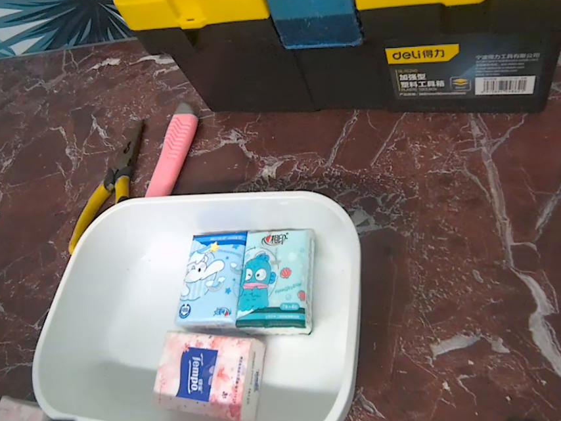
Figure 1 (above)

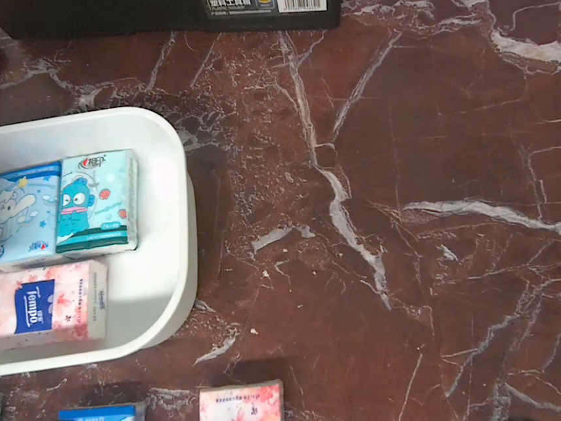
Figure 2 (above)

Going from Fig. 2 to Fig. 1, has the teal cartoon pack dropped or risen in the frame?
dropped
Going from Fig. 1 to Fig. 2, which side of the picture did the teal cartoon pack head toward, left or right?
left
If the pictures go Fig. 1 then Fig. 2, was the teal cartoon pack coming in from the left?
no
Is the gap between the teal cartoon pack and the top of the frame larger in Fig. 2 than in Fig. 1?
no
